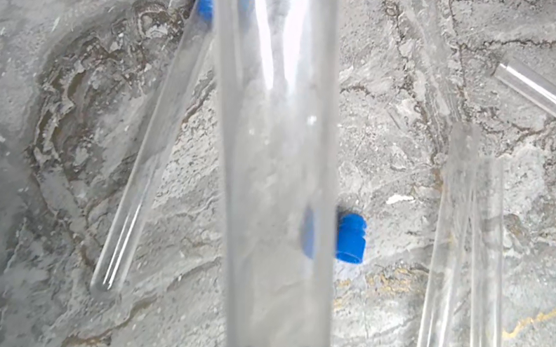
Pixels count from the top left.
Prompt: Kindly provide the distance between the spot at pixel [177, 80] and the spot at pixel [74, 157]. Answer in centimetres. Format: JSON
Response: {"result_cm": 6.2}

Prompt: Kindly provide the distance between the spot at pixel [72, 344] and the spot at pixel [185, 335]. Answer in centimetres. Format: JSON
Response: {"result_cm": 4.8}

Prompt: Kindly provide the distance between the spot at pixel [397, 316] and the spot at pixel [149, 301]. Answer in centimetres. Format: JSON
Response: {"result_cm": 11.9}

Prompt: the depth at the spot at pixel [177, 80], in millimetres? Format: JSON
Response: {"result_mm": 245}

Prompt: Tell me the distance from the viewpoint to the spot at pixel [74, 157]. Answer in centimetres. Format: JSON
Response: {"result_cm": 23.1}

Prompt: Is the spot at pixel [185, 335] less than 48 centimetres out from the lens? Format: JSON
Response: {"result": true}

